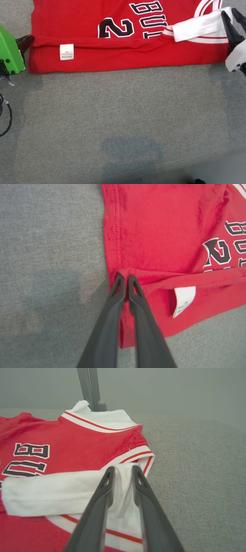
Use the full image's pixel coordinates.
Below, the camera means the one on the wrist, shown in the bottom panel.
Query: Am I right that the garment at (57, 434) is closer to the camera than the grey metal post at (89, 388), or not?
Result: yes
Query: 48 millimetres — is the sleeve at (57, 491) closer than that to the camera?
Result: no
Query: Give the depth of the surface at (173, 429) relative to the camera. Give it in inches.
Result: 9.5 inches
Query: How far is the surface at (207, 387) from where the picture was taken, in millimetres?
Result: 459 millimetres
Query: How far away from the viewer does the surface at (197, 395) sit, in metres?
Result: 0.486 metres
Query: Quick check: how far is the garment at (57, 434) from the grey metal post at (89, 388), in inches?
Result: 14.1 inches
